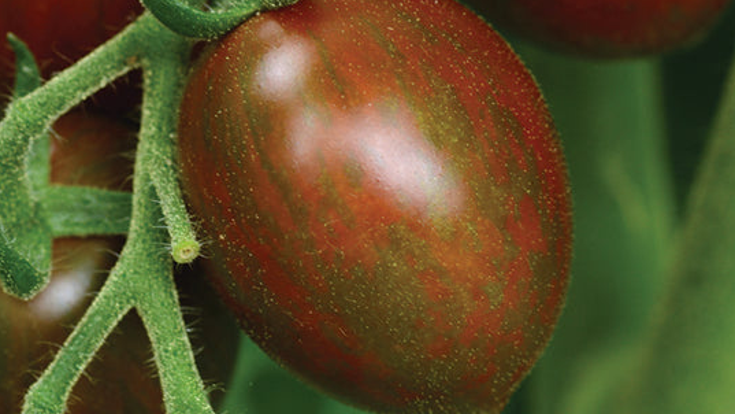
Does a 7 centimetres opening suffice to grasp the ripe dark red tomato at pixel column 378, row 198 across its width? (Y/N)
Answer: Y
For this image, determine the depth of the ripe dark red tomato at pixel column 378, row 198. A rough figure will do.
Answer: It's 9 inches away.
